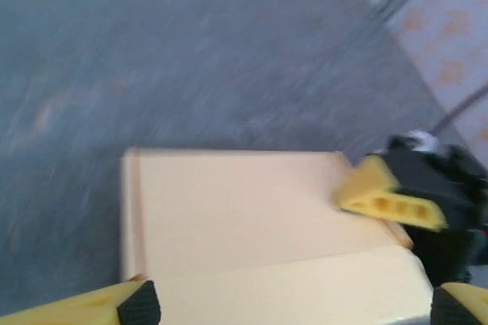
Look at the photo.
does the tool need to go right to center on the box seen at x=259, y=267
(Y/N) N
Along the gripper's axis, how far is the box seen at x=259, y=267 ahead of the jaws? 76mm
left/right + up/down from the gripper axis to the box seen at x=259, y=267 left: 17mm, down: 57mm
